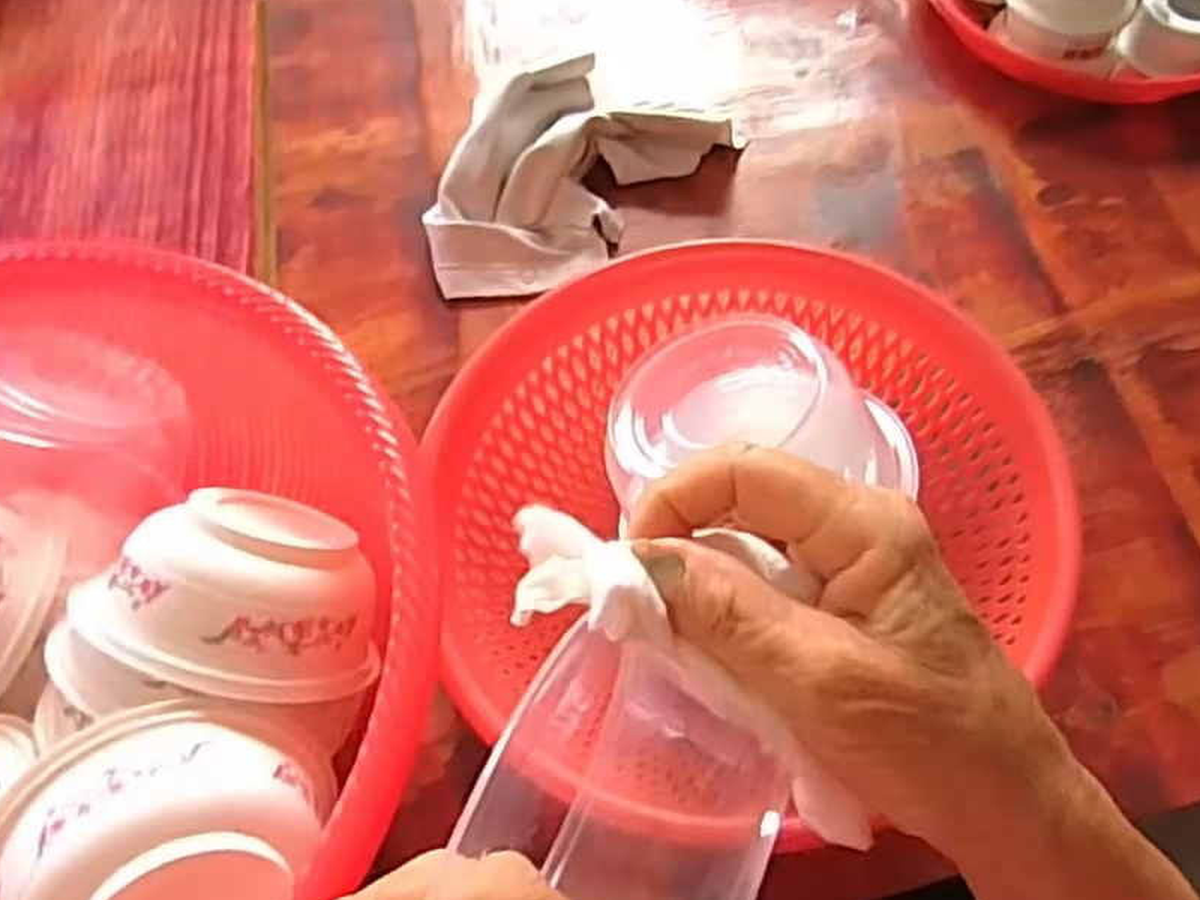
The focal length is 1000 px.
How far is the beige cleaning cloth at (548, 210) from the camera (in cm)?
58.6
